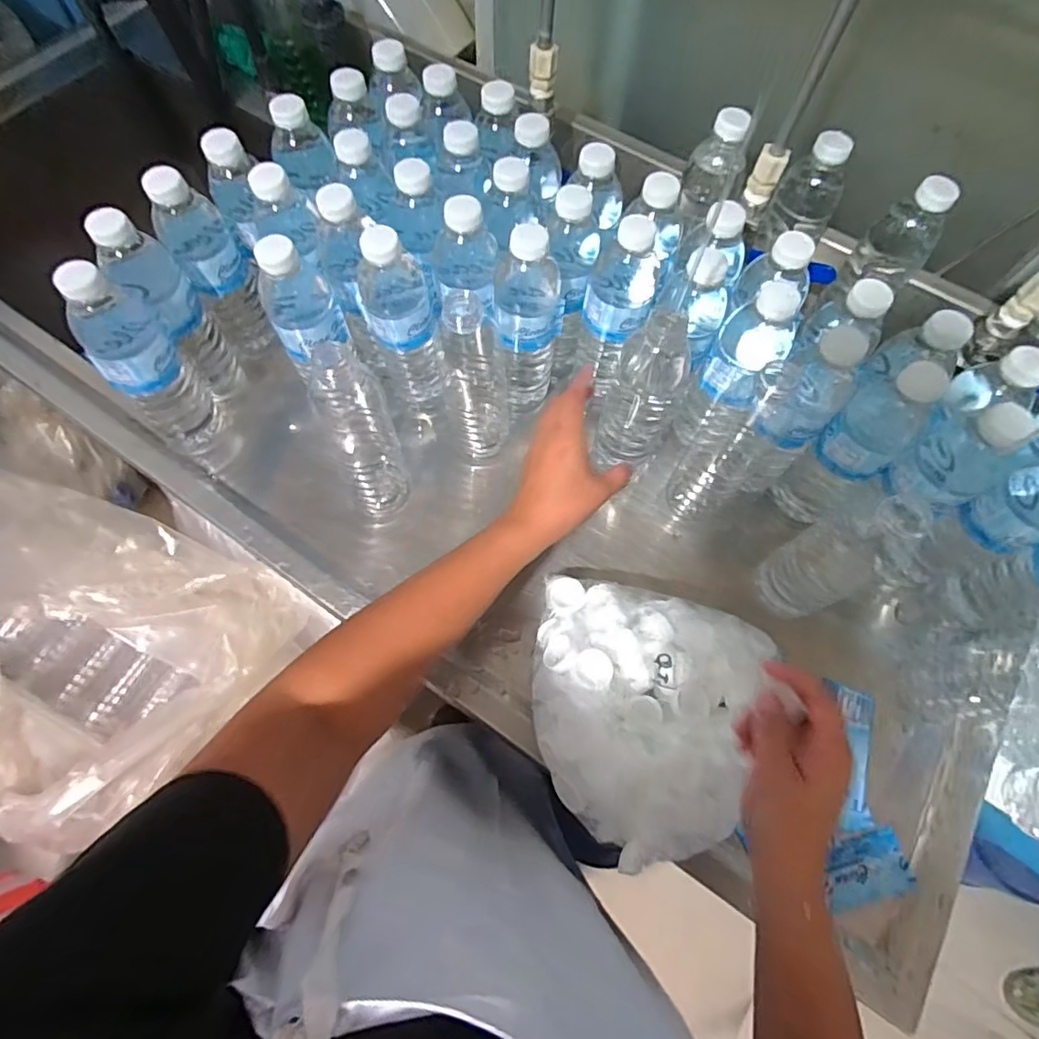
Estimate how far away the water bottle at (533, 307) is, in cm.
54.9
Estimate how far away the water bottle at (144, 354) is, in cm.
51.7
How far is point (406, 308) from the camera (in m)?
0.51
